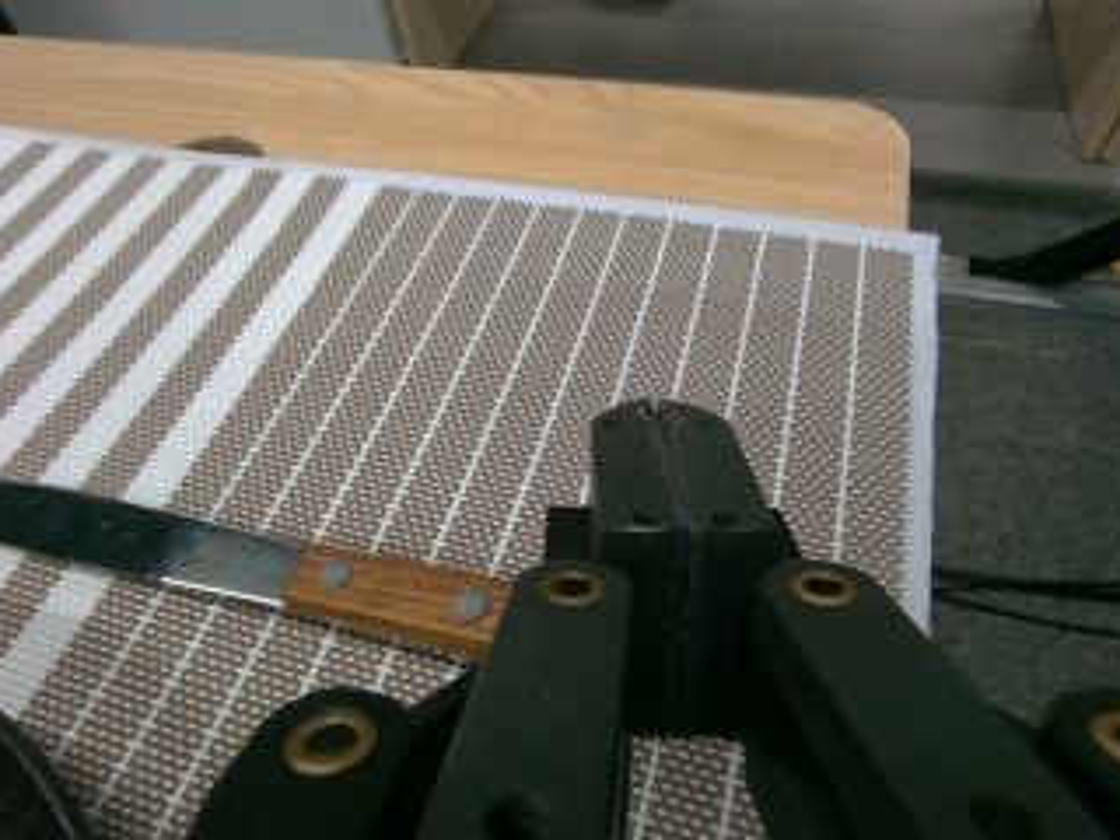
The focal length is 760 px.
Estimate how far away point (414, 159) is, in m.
0.27
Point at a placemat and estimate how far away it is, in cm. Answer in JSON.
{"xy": [274, 348], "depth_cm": 18.9}
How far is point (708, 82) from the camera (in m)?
1.37
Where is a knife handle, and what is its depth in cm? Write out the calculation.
Location: (393, 596)
Endpoints: (386, 636), (404, 561)
Size in the image = √((404 - 386)² + (636 - 561)²) = 77 px
Physical size ≈ 1.4 cm
Distance from the camera = focal length × physical size / size in the image = 760 × 1.4 / 77 = 13.8 cm
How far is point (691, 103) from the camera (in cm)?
28.1
